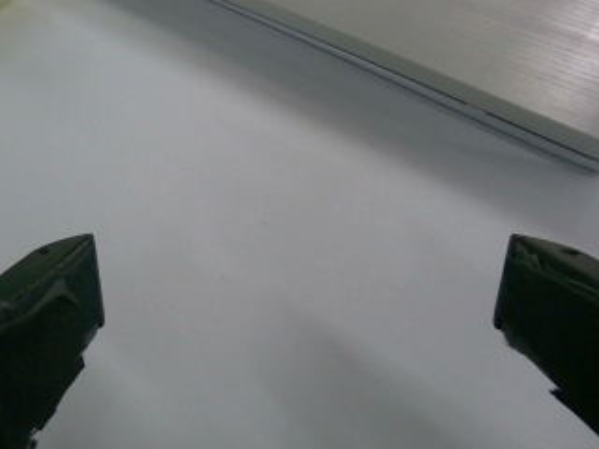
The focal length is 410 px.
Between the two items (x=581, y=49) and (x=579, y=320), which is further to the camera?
(x=581, y=49)

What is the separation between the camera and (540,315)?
3.17 inches

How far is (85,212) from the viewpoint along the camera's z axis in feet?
0.548

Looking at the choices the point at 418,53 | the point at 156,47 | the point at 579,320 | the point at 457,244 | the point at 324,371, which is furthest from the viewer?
the point at 156,47

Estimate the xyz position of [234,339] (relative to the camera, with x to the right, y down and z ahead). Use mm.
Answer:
(-23, 40, 140)

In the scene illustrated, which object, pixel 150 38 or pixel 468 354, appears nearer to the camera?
pixel 468 354

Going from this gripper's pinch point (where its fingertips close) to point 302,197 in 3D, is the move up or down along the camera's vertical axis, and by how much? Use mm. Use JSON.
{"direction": "up", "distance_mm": 20}

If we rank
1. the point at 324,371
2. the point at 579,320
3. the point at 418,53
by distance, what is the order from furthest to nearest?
the point at 418,53 → the point at 324,371 → the point at 579,320

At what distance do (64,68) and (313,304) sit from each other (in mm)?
194

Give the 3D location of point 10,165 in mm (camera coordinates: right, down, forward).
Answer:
(-137, -28, 180)

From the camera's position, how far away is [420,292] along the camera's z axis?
0.504 ft

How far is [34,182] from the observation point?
175 millimetres

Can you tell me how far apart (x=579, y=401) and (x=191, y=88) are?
0.200 metres

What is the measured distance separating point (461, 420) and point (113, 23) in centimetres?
27.3

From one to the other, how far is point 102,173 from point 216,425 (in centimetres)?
12.1

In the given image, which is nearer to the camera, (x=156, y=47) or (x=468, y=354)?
(x=468, y=354)

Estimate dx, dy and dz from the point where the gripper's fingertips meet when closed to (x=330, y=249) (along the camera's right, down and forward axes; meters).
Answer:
(0.014, 0.001, 0.049)

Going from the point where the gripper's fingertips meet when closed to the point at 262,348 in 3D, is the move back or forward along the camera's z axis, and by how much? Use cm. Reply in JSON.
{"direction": "forward", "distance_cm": 2.7}

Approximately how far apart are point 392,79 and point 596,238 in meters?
0.114

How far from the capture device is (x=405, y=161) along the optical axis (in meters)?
0.188

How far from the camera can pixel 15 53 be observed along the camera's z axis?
22.4cm

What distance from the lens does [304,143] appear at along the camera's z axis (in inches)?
7.55

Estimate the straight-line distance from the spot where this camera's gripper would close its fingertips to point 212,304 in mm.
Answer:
50

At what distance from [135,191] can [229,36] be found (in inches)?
4.67

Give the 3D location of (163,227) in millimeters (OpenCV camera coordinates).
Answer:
(-56, 1, 164)

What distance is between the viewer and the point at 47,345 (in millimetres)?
65

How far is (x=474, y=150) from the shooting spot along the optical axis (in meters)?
0.193
